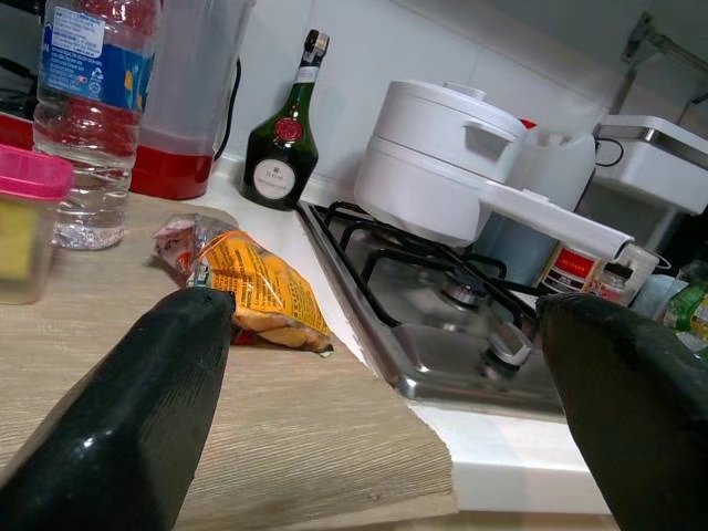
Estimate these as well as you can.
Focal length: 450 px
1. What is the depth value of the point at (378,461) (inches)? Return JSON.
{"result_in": 8.6}
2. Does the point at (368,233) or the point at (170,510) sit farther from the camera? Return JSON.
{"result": "point at (368,233)"}
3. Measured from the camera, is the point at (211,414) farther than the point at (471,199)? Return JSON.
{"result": false}
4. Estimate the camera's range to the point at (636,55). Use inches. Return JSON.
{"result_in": 33.2}
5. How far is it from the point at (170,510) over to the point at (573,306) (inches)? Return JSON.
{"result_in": 3.1}
